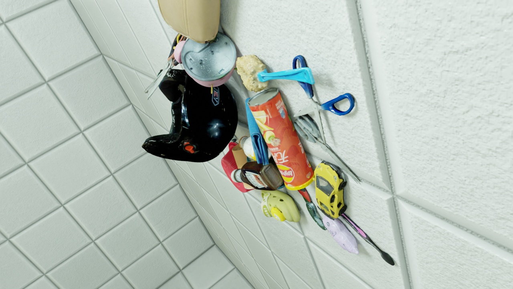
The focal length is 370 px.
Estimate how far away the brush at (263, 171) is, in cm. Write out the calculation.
Edge pixels: (242, 167), (284, 186)
Actual size parallel to the image plane ≈ 12.3 cm
Size in pixels = √((284 - 242)² + (186 - 167)²) = 46 px
Distance from the camera = focal length × actual size / size in pixels = 370 × 12.3 / 46 = 98.9 cm
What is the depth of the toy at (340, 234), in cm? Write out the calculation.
Edge pixels: (324, 216), (358, 253)
Actual size parallel to the image plane ≈ 11.6 cm
Size in pixels = √((358 - 324)² + (253 - 216)²) = 50 px
Distance from the camera = focal length × actual size / size in pixels = 370 × 11.6 / 50 = 85.8 cm
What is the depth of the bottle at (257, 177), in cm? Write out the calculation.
Edge pixels: (230, 176), (283, 179)
Actual size parallel to the image plane ≈ 13.4 cm
Size in pixels = √((283 - 230)² + (179 - 176)²) = 53 px
Distance from the camera = focal length × actual size / size in pixels = 370 × 13.4 / 53 = 93.5 cm
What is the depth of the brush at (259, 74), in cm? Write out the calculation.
Edge pixels: (240, 77), (310, 69)
Actual size parallel to the image plane ≈ 12.7 cm
Size in pixels = √((310 - 240)² + (77 - 69)²) = 70 px
Distance from the camera = focal length × actual size / size in pixels = 370 × 12.7 / 70 = 67.1 cm
